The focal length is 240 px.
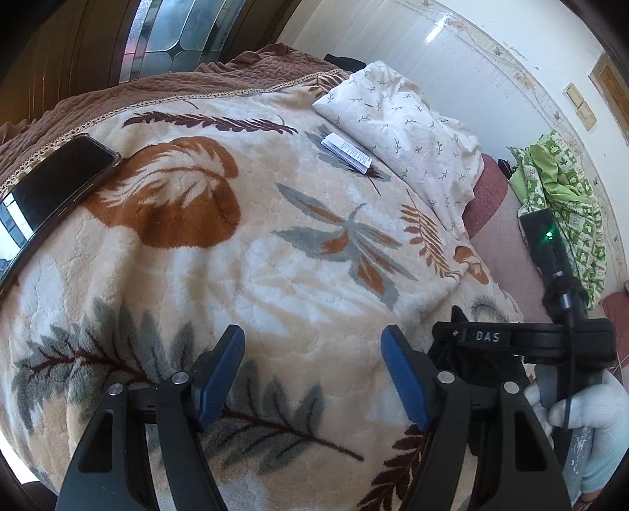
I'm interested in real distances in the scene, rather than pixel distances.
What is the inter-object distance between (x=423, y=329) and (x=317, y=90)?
0.449 meters

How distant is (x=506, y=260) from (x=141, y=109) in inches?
30.84

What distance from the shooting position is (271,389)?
11.0 cm

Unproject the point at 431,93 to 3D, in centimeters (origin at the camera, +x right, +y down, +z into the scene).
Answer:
(40.4, -58.3, 60.3)

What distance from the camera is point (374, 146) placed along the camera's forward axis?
38.4cm

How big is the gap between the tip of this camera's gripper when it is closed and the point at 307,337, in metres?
0.008

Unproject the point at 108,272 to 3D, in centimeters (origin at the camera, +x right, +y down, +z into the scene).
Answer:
(-9.8, 0.4, 8.5)

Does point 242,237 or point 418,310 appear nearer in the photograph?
point 242,237

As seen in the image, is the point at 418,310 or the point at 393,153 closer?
the point at 418,310

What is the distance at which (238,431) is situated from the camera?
0.090 m

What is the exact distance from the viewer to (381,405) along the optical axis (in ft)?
0.439

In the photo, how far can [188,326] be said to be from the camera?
105mm

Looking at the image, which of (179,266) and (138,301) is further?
(179,266)

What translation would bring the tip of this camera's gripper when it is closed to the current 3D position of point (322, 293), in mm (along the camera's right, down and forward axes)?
(7, -16, 25)

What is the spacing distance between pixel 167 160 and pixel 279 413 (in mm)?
173

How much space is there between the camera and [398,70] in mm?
610

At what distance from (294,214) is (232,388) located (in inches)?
5.71

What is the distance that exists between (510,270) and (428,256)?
41.6 centimetres

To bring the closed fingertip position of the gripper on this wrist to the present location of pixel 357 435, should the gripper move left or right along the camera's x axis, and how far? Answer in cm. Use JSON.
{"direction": "right", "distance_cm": 2.6}

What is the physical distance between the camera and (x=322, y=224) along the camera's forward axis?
0.706ft

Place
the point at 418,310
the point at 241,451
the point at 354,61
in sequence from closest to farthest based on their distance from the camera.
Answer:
the point at 241,451 → the point at 418,310 → the point at 354,61

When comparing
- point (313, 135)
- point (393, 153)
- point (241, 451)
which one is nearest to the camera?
point (241, 451)

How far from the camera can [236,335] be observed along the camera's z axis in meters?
0.101

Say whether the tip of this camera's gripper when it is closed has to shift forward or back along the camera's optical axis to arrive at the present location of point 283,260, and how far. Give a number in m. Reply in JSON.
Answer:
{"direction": "forward", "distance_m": 0.032}

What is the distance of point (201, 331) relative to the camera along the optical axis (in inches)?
4.24

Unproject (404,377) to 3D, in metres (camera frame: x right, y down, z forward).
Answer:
(0.036, 0.044, 0.082)

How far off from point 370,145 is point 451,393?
417mm
